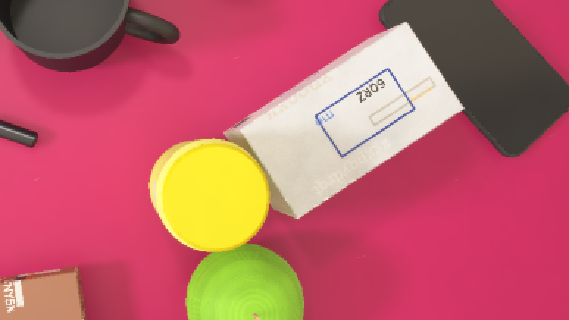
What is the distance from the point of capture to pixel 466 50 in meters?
0.550

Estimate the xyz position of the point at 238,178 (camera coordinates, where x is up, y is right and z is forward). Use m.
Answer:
(-0.010, -0.025, 0.399)

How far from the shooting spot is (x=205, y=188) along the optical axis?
395mm

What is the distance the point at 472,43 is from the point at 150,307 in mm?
295

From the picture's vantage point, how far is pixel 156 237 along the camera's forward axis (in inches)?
20.16

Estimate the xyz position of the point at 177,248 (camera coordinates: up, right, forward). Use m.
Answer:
(-0.063, -0.075, 0.515)

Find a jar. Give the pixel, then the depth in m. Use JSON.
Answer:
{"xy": [209, 194], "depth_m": 0.396}

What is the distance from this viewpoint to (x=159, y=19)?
443 millimetres

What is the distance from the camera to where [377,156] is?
1.538 feet

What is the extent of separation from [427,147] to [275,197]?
0.427 feet

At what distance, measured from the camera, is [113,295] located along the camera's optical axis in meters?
0.506

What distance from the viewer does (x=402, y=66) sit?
0.472 meters

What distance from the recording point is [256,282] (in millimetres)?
460

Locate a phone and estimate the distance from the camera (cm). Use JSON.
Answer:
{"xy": [481, 56], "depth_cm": 55.3}
